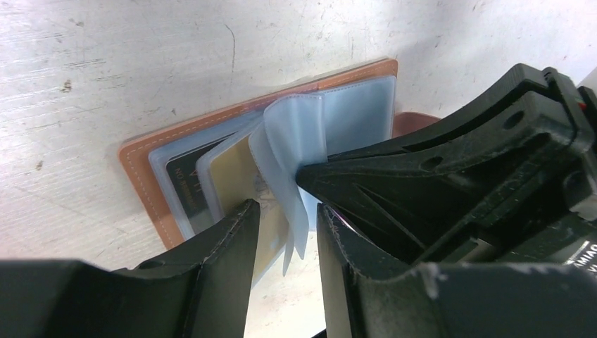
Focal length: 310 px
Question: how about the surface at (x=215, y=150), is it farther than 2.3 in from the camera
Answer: Yep

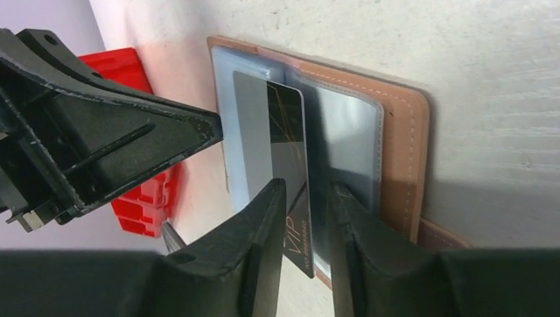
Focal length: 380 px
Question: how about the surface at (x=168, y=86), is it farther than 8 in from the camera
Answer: Yep

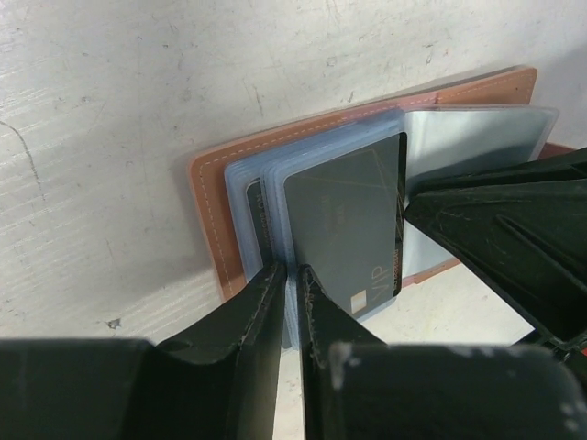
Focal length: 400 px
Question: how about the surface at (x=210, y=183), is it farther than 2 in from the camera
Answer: Yep

